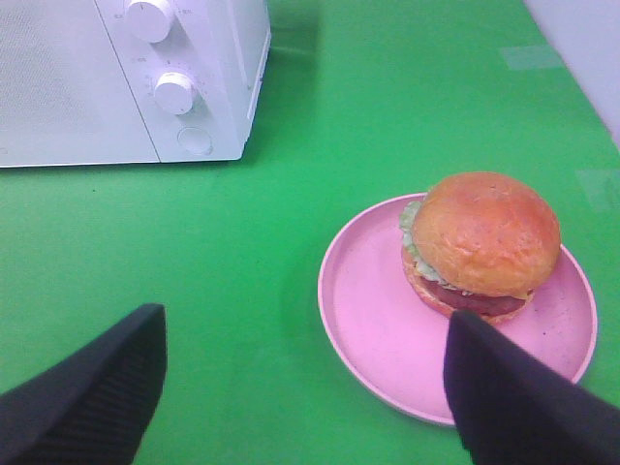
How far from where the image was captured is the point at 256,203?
19.56 inches

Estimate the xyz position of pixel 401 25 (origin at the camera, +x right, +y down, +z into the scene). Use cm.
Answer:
(13.3, -27.9, 71.7)

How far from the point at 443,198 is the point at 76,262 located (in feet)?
1.133

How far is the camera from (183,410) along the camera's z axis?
363mm

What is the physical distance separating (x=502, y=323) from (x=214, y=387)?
0.225 metres

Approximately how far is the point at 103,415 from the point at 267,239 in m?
0.379

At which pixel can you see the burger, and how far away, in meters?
[480, 243], 0.319 meters

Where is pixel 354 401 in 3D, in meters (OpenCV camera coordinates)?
(0.032, 0.136, 0.354)

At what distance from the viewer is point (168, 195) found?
51.8cm

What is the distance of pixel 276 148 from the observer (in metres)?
0.553

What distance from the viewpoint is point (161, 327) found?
0.371 ft

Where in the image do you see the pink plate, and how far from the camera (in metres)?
(373,321), 0.387 metres

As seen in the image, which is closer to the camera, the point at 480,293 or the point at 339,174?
the point at 480,293

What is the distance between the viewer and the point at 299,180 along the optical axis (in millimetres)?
514

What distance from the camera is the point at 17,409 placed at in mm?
71

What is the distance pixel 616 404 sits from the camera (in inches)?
13.25

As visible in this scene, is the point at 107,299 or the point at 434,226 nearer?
the point at 434,226

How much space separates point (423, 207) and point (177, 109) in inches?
9.90

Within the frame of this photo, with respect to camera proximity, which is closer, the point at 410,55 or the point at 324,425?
the point at 324,425
